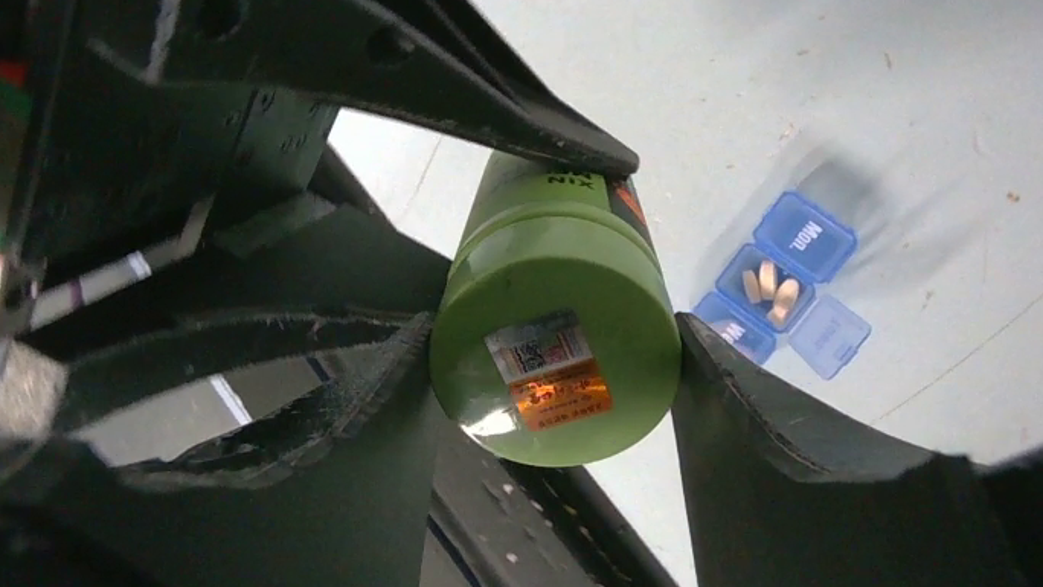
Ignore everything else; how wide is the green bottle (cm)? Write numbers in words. four centimetres
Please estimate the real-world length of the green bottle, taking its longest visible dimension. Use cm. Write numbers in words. seven centimetres
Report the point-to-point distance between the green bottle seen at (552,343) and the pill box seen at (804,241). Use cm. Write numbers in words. twenty centimetres
